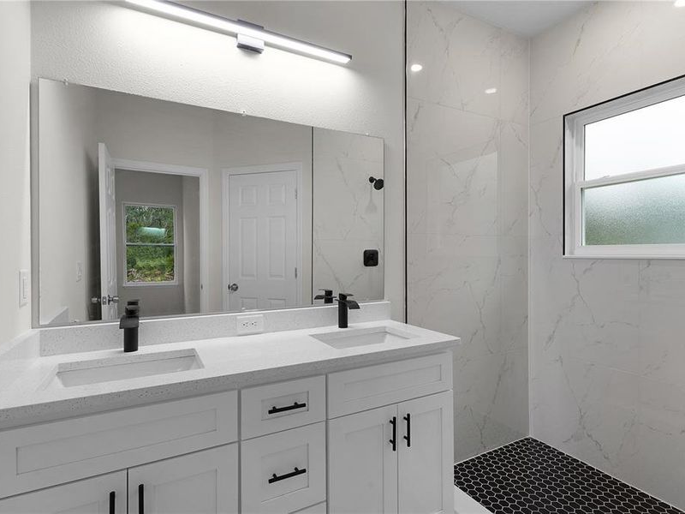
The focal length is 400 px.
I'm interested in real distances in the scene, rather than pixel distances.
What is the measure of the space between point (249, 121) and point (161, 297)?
87 centimetres

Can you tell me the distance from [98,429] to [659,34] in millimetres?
2902

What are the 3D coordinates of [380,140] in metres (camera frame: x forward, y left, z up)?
(2.13, -0.21, 0.63)

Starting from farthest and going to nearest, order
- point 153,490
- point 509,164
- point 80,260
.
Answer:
point 509,164, point 80,260, point 153,490

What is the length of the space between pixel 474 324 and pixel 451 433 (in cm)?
89

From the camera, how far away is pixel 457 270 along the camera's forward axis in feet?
7.77

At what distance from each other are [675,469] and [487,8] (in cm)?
269

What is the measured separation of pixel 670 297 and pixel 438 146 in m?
1.43

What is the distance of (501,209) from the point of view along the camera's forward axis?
251 cm

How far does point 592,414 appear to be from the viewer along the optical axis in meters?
2.27

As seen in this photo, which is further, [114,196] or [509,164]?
[509,164]

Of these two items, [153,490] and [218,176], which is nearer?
[153,490]

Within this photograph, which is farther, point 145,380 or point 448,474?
point 448,474

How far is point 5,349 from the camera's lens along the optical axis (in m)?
1.19

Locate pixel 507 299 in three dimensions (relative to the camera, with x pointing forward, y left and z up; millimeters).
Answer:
(2544, -1079, -277)

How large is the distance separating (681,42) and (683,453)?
201 centimetres

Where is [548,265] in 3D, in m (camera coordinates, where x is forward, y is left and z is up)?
(2.52, -1.34, -0.05)

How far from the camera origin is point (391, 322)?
6.86 feet

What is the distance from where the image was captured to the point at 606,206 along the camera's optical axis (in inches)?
90.5

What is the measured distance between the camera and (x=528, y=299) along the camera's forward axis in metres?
2.64

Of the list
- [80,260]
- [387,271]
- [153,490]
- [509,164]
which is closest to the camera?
[153,490]

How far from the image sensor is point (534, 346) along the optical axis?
103 inches

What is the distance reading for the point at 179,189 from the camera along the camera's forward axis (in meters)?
1.72
